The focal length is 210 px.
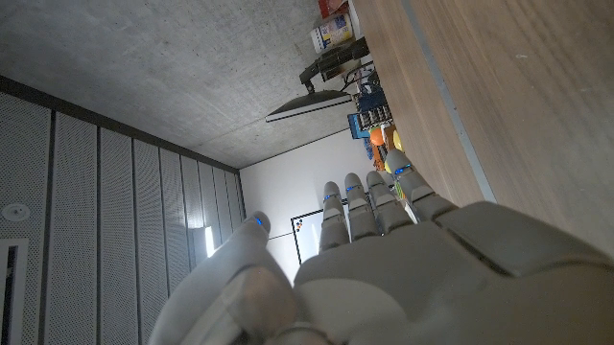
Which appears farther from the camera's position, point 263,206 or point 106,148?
point 263,206

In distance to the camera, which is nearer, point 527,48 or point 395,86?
point 527,48

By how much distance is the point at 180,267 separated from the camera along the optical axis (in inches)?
62.42

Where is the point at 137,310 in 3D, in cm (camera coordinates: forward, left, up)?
(125.9, 100.9, -69.2)

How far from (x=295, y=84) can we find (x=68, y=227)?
147.4 cm

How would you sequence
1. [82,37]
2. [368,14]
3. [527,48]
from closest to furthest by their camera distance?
[527,48] → [368,14] → [82,37]

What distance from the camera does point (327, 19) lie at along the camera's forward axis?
1.08 m

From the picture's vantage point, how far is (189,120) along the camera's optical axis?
1.58 m

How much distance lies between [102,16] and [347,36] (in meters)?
1.09

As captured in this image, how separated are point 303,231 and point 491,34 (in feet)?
6.50

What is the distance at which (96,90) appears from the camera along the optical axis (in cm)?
117.5

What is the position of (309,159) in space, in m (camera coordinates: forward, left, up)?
(2.320, -0.015, 0.237)

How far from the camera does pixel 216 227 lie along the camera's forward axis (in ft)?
6.60

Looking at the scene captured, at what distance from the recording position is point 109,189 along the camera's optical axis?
127.9 centimetres

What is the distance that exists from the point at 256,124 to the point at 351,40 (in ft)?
3.21

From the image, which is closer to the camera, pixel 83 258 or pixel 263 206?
pixel 83 258

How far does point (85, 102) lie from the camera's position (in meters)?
1.23

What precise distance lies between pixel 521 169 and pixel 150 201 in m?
1.85

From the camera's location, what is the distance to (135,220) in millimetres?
1373

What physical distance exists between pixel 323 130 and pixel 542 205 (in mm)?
2099

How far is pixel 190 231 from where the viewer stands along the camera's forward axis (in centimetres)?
174.6

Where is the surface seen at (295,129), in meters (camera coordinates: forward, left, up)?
(2.057, 0.126, 0.475)

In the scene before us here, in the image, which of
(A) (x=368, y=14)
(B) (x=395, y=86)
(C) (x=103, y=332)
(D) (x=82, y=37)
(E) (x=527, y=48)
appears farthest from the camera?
(C) (x=103, y=332)
